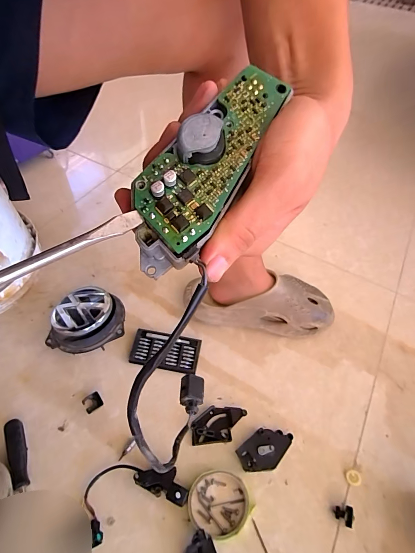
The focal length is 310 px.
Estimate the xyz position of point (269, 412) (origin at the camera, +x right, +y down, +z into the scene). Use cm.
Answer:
(10.7, 23.4, 52.7)

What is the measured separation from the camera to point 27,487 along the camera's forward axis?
43.9cm

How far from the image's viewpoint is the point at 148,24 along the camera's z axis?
0.271m

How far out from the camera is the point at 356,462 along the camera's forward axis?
19.29 inches

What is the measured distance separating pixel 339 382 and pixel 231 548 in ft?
1.022

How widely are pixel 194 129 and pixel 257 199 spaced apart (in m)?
0.045

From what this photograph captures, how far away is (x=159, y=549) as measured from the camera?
0.411 m

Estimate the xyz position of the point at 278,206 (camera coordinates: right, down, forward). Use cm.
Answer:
(3.3, -3.3, 14.6)

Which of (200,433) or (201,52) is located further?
(200,433)

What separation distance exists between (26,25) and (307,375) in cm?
60.6

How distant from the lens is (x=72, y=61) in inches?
11.44

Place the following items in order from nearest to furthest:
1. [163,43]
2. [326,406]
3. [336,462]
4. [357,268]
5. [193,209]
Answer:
[193,209] < [163,43] < [336,462] < [326,406] < [357,268]

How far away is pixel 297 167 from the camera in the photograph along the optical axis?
0.144 m

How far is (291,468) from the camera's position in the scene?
0.476 meters

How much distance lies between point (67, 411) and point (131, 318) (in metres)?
0.194

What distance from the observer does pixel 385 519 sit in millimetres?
444

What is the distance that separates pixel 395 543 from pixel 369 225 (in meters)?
0.687

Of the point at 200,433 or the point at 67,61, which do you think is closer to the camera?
the point at 67,61

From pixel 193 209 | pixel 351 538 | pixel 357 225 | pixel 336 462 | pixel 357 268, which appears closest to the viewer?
pixel 193 209

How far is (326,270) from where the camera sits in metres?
0.729

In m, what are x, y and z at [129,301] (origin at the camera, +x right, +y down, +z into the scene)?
(-0.164, 0.052, 0.640)

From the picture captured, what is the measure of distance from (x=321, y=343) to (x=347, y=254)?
10.74 inches

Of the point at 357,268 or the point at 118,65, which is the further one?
the point at 357,268
